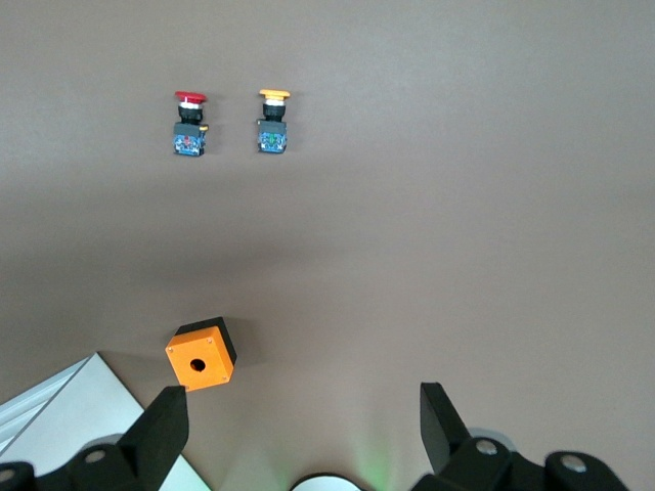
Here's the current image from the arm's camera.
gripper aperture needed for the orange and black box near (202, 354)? ~8.9 centimetres
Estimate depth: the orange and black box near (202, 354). ~56.0 centimetres
